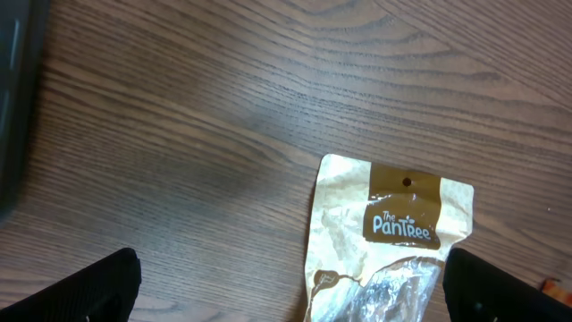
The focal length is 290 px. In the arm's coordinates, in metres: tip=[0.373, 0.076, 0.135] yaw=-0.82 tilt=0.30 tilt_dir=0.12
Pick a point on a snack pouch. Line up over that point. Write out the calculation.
Snack pouch: pixel (391, 213)
Going straight down, the gripper lands at: (253, 166)
Offset right in the picture ~ 0.120 m
Offset up in the picture ~ -0.045 m
Picture right, in the arm's axes = (cos(yaw), sin(yaw)) = (cos(-0.82), sin(-0.82)) = (0.682, -0.731)
Picture up, in the arm's axes = (-sin(yaw), cos(yaw)) = (0.731, 0.682)
Move = offset right * picture right + offset up * picture up = 0.120 * (0.682, -0.731) + (-0.045) * (0.731, 0.682) = (0.049, -0.118) m
New position = tip + move = (0.373, 0.076) + (0.049, -0.118) = (0.422, -0.042) m
Length of the move = sqrt(0.049**2 + (-0.118)**2) = 0.128 m
Lined up already (within 0.02 m)? 0.128 >= 0.02, so no
